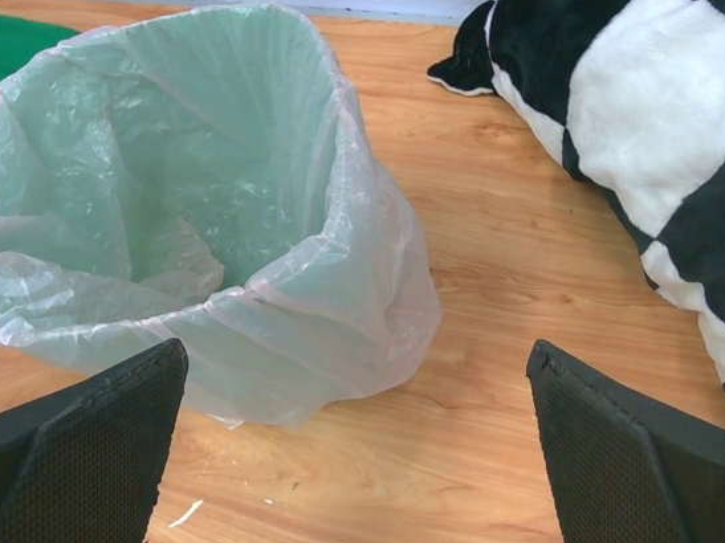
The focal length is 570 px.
deeper object, the spot at pixel (x=347, y=65) vs the spot at pixel (x=90, y=408): the spot at pixel (x=347, y=65)
deeper object, the spot at pixel (x=697, y=113) vs the spot at pixel (x=179, y=1): the spot at pixel (x=179, y=1)
deeper object, the spot at pixel (x=711, y=484) vs the spot at pixel (x=582, y=305): the spot at pixel (x=582, y=305)
Distance (the spot at pixel (x=697, y=113), the spot at pixel (x=90, y=408)): 40 cm
